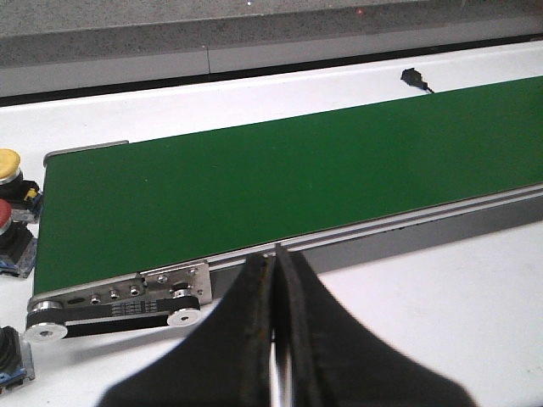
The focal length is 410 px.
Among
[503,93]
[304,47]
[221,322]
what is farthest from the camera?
[304,47]

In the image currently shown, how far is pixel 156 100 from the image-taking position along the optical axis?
1.873ft

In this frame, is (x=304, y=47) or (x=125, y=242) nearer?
(x=125, y=242)

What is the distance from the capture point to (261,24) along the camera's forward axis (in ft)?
1.819

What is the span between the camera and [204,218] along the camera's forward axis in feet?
1.168

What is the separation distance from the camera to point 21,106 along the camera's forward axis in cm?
55.5

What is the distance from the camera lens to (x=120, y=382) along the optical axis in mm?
61

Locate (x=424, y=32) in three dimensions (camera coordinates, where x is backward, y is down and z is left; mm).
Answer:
(-631, -229, -229)

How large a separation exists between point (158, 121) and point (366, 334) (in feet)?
1.663

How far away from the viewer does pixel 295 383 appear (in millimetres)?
71

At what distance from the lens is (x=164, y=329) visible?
36.1cm

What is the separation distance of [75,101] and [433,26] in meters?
0.524

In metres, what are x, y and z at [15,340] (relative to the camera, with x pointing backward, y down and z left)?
(-0.322, 0.120, 0.197)

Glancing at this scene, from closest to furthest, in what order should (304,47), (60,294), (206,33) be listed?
(60,294)
(206,33)
(304,47)

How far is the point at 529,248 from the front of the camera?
424 mm

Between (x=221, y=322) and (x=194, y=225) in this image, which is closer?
(x=221, y=322)

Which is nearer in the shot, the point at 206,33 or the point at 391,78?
the point at 206,33

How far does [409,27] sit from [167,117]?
37.3 centimetres

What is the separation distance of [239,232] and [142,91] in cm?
32.9

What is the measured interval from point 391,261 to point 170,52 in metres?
0.387

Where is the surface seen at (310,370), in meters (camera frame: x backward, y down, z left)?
(-0.066, 0.029, -0.006)

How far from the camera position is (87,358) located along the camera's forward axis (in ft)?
1.130

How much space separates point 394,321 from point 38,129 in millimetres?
471
